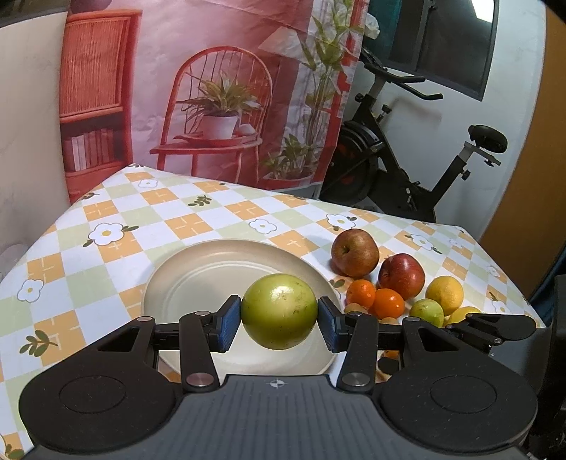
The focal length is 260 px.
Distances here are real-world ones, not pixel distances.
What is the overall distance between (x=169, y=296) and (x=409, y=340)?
0.228 meters

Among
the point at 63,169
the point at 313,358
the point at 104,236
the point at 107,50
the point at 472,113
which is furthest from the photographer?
the point at 472,113

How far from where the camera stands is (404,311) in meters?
0.306

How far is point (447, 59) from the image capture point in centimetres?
107.9

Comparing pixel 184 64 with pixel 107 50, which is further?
pixel 184 64

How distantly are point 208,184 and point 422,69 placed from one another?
1599 mm

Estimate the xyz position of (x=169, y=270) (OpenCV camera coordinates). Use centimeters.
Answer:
(-11.4, 3.3, 26.0)

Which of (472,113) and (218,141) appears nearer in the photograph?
(218,141)

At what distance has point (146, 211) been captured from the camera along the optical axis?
1.247 feet

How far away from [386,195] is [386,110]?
453mm

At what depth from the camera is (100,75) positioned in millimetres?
469

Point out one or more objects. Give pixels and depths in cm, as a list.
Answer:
- plate [184,283]: 26.7 cm
- green fruit [279,311]: 13.4 cm

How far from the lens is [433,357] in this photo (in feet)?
0.206

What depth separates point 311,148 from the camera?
1.231m

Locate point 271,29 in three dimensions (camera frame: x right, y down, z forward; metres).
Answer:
(-0.025, -0.740, 0.715)

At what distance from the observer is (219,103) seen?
30.98 inches

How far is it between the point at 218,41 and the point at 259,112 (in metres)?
0.330

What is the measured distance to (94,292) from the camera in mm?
233
